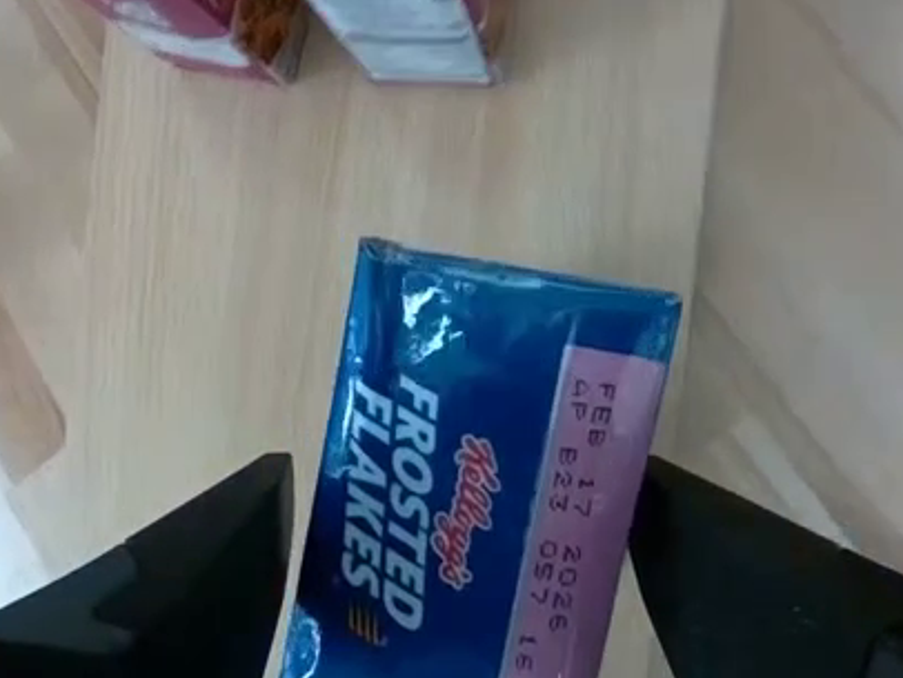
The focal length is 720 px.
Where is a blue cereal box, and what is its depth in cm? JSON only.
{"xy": [503, 361], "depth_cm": 9.1}
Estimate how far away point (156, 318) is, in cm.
24.1
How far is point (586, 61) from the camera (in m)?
0.210
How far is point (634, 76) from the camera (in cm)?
20.7
